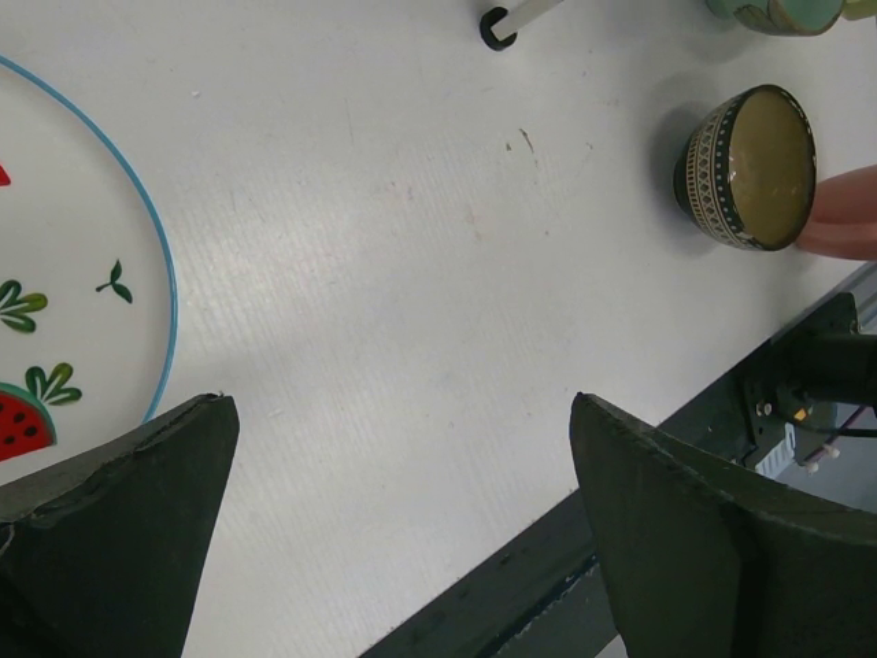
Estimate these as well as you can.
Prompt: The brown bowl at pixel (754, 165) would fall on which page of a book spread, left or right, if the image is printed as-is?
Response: right

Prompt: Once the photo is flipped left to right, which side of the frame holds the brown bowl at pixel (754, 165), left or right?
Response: left

